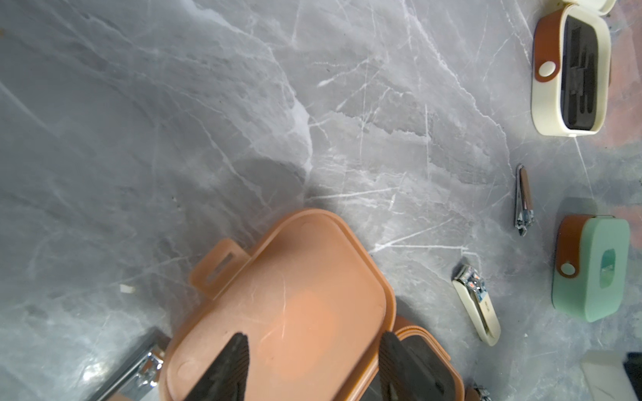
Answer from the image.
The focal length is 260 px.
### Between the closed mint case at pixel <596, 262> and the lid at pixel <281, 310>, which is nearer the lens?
the lid

